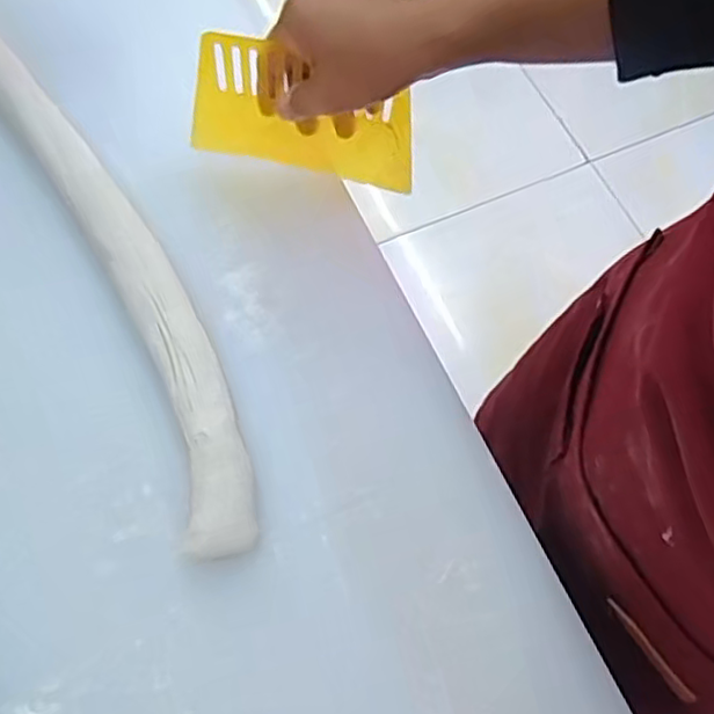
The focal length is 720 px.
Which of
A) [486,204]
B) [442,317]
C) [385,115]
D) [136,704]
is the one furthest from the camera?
[486,204]

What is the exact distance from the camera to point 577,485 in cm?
40.2

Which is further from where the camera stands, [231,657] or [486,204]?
[486,204]

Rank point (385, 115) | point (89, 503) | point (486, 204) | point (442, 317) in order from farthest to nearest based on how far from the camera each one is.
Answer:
1. point (486, 204)
2. point (442, 317)
3. point (385, 115)
4. point (89, 503)

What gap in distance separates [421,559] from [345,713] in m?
0.093

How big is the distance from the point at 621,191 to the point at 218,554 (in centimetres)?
129.1

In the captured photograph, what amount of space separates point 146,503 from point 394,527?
14.8 centimetres

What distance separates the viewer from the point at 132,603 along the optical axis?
39.8 centimetres

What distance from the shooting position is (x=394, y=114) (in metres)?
0.461

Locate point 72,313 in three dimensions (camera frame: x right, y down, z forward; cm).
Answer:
(-18.2, -2.7, 46.1)

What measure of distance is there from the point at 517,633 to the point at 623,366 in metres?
0.158

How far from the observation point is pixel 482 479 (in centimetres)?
43.1

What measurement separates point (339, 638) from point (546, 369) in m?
0.257

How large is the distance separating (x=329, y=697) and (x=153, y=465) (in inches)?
6.63

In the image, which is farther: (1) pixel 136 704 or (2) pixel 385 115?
(2) pixel 385 115

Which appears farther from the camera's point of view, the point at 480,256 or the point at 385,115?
the point at 480,256

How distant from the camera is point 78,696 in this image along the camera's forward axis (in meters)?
0.378

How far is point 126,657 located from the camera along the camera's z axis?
386 millimetres

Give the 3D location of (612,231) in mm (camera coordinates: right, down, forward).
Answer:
(502, -244, 1433)

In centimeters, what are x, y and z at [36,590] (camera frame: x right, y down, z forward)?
(-18.2, 13.3, 40.0)

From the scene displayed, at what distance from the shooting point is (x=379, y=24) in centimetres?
41.3

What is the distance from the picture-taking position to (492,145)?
4.819 ft

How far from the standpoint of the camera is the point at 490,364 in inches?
51.22
